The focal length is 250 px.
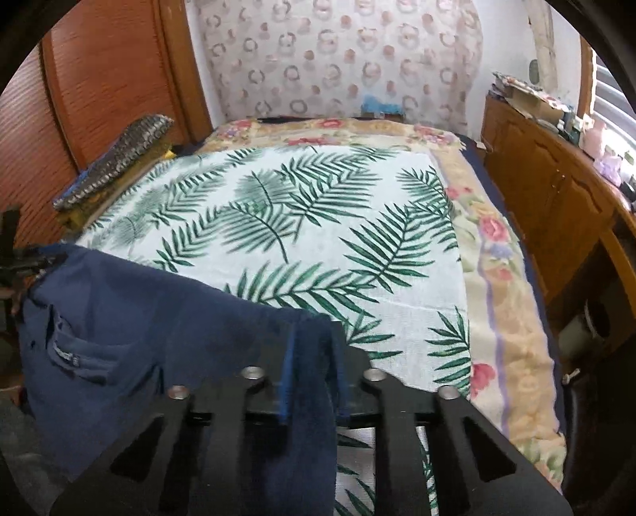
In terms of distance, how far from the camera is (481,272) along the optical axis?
0.468 meters

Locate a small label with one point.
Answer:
(68, 359)

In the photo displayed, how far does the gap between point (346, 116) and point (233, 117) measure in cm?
105.6

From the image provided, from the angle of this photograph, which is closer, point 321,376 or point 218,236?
point 321,376

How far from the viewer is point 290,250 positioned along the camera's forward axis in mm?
210

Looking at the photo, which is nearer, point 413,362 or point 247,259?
point 413,362

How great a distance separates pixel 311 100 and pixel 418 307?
6.846 ft

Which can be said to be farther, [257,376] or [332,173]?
[332,173]

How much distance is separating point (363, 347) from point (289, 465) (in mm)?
86

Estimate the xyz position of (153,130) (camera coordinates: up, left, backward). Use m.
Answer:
(0.284, 0.338, -0.386)

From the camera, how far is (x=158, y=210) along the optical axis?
0.967 ft

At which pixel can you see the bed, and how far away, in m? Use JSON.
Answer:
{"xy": [318, 206], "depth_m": 0.247}

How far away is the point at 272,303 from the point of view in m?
0.176

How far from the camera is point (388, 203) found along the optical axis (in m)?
0.241

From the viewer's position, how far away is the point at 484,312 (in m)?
0.403

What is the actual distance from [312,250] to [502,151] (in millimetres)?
1840

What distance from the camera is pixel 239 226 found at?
0.242 meters

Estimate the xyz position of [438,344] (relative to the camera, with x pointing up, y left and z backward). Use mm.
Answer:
(-53, -82, -139)

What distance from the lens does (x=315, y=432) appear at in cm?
8.9
